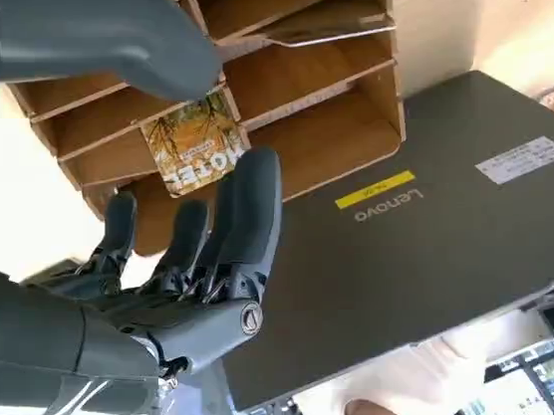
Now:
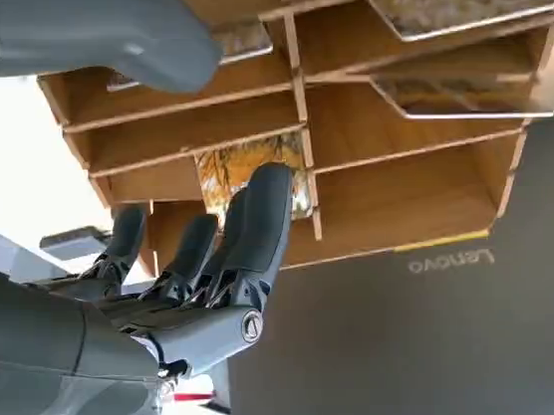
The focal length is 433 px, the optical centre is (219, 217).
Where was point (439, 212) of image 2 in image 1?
[355, 146]
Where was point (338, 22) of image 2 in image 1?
[232, 2]
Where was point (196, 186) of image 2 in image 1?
[150, 159]
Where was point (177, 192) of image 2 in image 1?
[136, 167]
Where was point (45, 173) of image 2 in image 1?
[17, 206]
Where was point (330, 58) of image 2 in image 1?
[229, 23]
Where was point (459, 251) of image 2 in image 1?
[393, 195]
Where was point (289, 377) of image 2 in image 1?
[270, 329]
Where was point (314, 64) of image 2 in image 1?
[218, 30]
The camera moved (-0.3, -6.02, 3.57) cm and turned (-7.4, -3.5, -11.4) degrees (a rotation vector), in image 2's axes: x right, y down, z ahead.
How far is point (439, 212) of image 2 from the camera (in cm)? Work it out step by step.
In image 1: (355, 146)
Lens distortion: small
Without the rotation = (355, 146) rotated by (7.4, 3.5, 11.4) degrees = (406, 118)
Shift in y = 118 − 212 = -94 px
Pixels from centre = 118 − 217 = -99 px
Depth = (focal length × move down − pixels from centre × move ahead) / shift = (433 × (-6.02) − (-99) × 3.57) / (-94) = (-2606.66 − (-353.43)) / (-94) = -2253.23 / (-94) = 24.0 cm
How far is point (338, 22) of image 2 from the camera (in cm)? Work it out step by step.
In image 1: (232, 2)
Lens distortion: small
Without the rotation = (232, 2) rotated by (7.4, 3.5, 11.4) degrees = (312, -64)
Shift in y = -64 − 22 = -86 px
Pixels from centre = -64 − 217 = -281 px
Depth = (focal length × move down − pixels from centre × move ahead) / shift = (433 × (-6.02) − (-281) × 3.57) / (-86) = (-2606.66 − (-1003.17)) / (-86) = -1603.49 / (-86) = 18.6 cm
